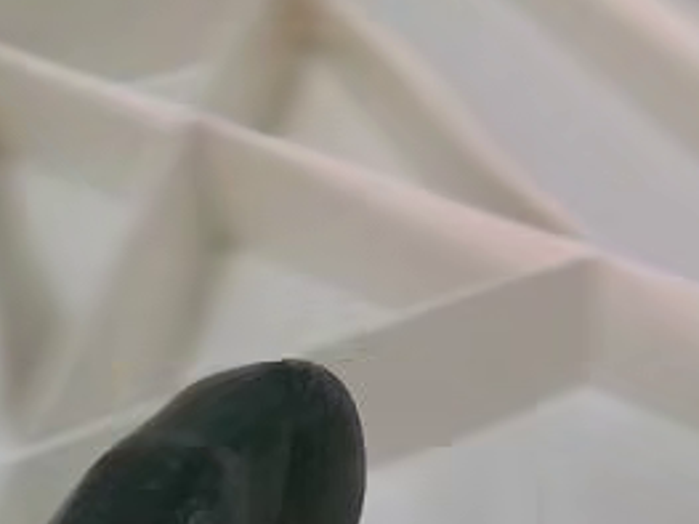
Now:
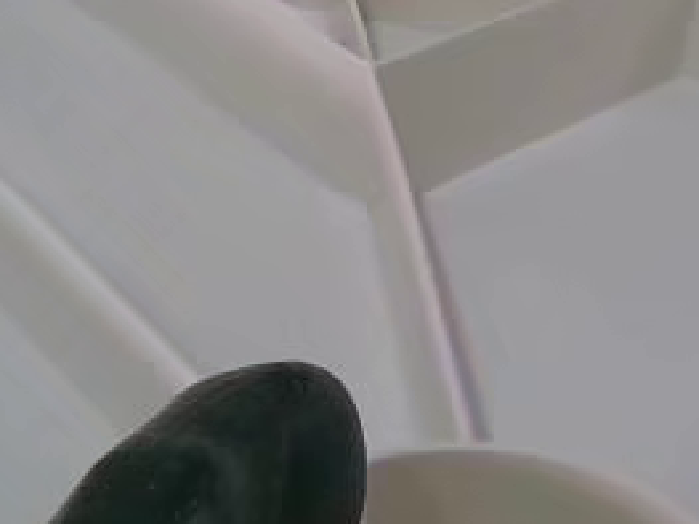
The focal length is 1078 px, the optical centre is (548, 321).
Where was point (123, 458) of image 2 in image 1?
on the gripper
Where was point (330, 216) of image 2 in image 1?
[445, 504]
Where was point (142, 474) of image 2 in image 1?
on the gripper
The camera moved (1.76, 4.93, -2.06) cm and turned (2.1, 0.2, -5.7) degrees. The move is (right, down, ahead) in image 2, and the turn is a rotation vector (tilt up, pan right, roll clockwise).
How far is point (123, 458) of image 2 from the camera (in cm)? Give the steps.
Same point in image 1: it moves with the camera, so can't triangulate
Depth ≈ 7.3 cm
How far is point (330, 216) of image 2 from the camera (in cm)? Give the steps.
Same point in image 1: (445, 504)
Lens distortion: small
Without the rotation = (445, 504) rotated by (-2.1, -0.2, 5.7) degrees = (421, 533)
Disparity in y = 533 - 216 = 317 px
Pixels from centre = 533 - 321 = 212 px
Depth = (focal length × move down - pixels from centre × move ahead) / disparity = (1078 × 4.93 - 212 × (-2.06)) / 317 = (5314.54 - (-436.72)) / 317 = 5751.26 / 317 = 18.1 cm
